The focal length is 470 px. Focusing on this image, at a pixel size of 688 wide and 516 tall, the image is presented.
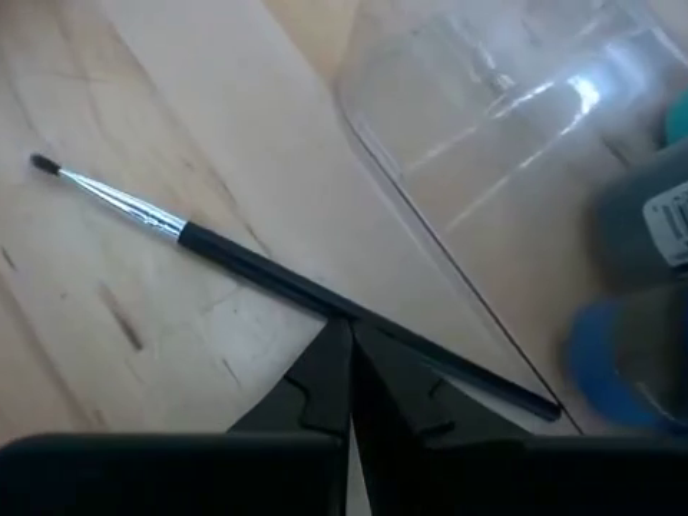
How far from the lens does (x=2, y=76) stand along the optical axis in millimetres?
104

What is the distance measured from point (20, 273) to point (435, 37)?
13.5 centimetres

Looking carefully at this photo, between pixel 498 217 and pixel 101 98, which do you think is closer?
pixel 101 98

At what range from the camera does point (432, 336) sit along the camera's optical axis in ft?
0.39

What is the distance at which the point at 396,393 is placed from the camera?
0.07m

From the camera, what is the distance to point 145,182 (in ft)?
0.35

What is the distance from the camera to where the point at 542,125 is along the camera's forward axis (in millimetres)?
153

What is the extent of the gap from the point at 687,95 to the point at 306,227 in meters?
0.13

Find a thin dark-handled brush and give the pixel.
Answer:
(205,247)

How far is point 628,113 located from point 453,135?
70 millimetres

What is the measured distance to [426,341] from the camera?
4.57 inches

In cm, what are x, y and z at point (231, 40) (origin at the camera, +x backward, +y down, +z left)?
(-12.8, -6.1, 3.2)

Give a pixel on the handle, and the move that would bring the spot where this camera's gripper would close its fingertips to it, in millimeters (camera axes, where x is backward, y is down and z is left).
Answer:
[298,291], offset (1, -11, 12)

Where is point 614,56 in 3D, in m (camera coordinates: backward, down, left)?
(-0.173, -0.072, -0.096)

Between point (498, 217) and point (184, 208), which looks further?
point (498, 217)

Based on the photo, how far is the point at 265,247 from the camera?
4.41 inches

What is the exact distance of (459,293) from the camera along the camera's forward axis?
4.90 inches

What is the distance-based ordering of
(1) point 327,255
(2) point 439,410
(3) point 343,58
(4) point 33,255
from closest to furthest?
(2) point 439,410, (4) point 33,255, (1) point 327,255, (3) point 343,58

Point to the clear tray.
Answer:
(493, 129)

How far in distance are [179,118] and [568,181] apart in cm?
11.6
